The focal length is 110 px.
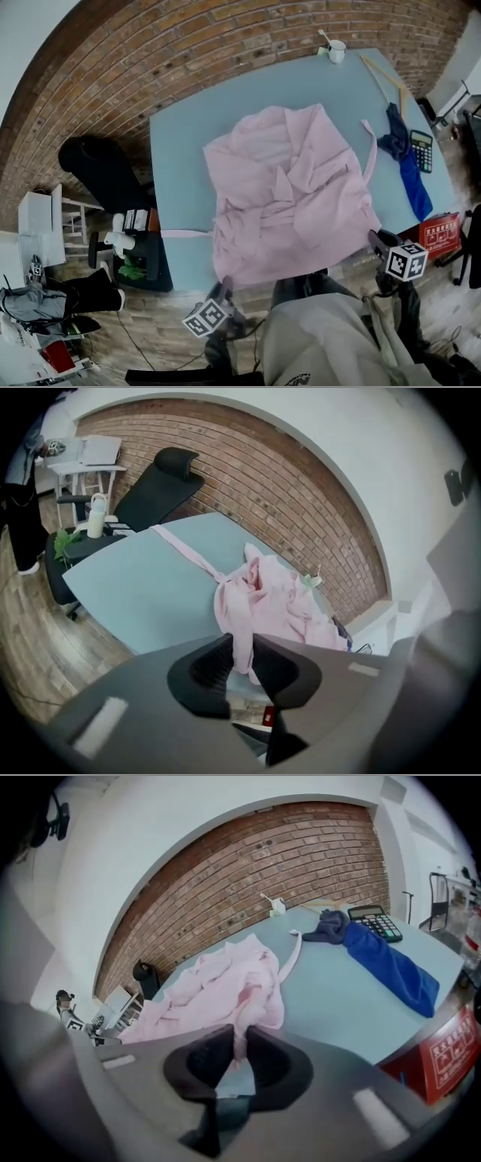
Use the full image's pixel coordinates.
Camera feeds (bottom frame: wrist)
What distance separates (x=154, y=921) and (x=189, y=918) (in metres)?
0.330

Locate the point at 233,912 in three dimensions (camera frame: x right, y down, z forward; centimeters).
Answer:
(-6.4, -38.3, 71.2)

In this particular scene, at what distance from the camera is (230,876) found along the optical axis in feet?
1.928

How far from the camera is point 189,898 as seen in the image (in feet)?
2.156

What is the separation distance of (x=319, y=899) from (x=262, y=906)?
38.5cm

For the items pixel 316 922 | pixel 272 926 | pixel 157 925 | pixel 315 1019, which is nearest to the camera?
pixel 315 1019

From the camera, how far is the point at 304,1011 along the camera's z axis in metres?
0.166

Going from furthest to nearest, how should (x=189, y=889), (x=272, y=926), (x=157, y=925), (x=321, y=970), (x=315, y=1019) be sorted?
(x=157, y=925)
(x=189, y=889)
(x=272, y=926)
(x=321, y=970)
(x=315, y=1019)

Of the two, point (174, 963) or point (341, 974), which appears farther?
point (174, 963)

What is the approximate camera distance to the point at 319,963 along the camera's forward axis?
0.225 metres

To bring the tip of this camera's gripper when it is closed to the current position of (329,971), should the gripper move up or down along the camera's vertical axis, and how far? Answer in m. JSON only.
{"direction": "up", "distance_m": 0.048}

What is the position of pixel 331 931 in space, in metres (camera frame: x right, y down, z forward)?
(0.214, -0.091, 0.227)

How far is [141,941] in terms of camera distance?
0.835 metres

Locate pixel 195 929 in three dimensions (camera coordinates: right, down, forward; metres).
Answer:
(-0.351, -0.296, 0.784)

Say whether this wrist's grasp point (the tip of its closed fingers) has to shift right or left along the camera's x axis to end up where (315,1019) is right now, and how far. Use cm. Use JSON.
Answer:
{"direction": "right", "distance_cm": 11.7}

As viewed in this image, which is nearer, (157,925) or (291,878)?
(291,878)

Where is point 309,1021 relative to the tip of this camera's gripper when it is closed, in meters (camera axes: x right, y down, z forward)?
(0.109, 0.027, 0.043)

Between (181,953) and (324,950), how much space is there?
986 mm

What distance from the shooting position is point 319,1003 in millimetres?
163

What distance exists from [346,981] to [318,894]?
30.14 inches

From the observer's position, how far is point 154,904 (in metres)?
0.666

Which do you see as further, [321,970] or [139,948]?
[139,948]

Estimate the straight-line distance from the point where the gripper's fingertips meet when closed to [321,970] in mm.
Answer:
206

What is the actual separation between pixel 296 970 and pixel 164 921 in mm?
969

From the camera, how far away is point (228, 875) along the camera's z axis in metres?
0.585

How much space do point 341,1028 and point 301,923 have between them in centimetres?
41.2

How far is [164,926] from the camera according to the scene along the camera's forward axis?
2.514 ft
